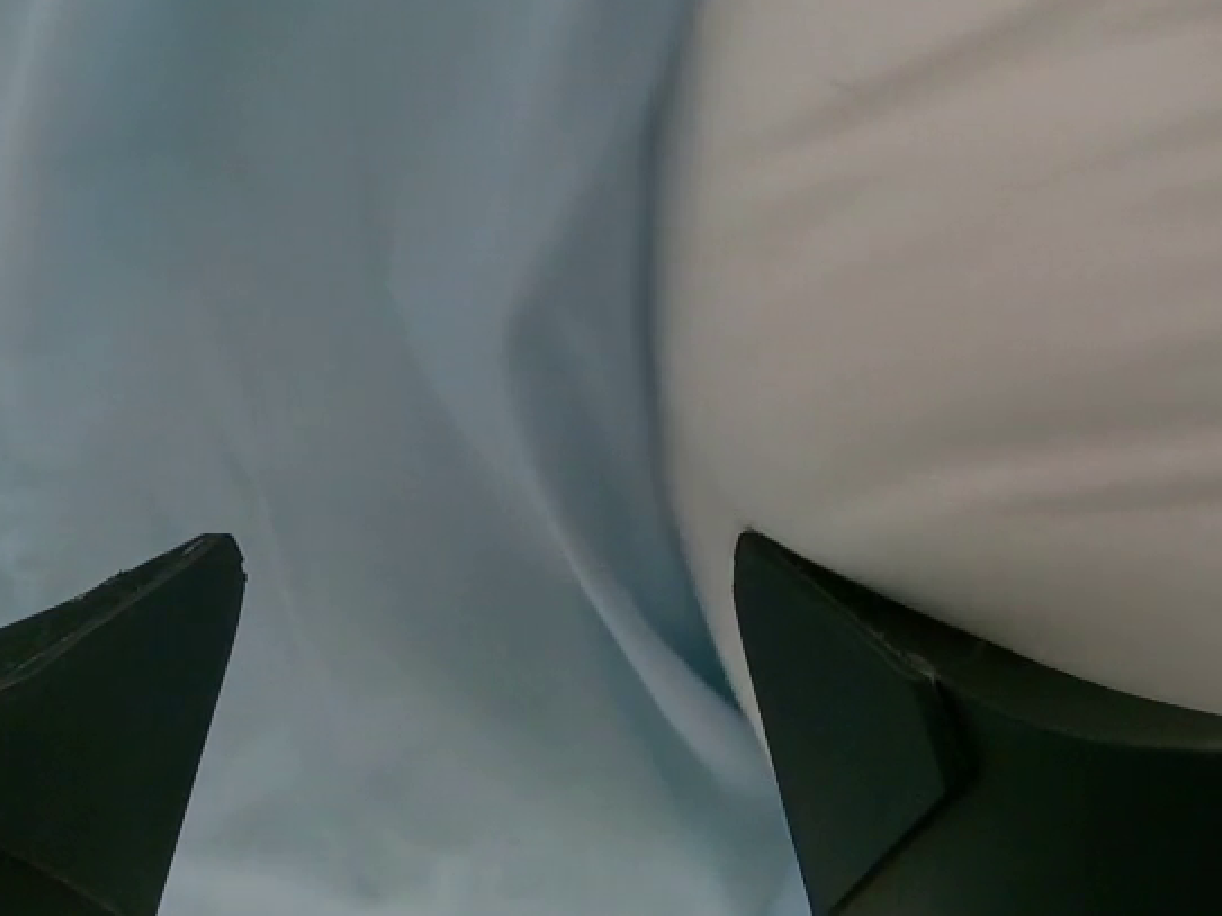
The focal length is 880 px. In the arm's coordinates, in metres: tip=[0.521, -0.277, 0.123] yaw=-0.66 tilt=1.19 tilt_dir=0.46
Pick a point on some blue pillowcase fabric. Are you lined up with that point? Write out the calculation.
Blue pillowcase fabric: at (239, 309)
Where the gripper would land if lowered vertically: (321, 552)
Offset right in the image ≈ -0.018 m
Offset up in the image ≈ 0.048 m
Image right, in the arm's axes = (cos(yaw), sin(yaw)) = (cos(-0.66), sin(-0.66)) = (0.790, -0.613)
Image up, in the arm's axes = (-sin(yaw), cos(yaw)) = (0.613, 0.790)
Move = offset right · image right + offset up · image up = -0.018 · (0.790, -0.613) + 0.048 · (0.613, 0.790) = (0.015, 0.049) m
Target = tip + move = (0.521, -0.277) + (0.015, 0.049) = (0.536, -0.228) m
Length of the move = √(0.015² + 0.049²) = 0.051 m
Lined up (within 0.02 m)? 0.051 ≥ 0.02, so no
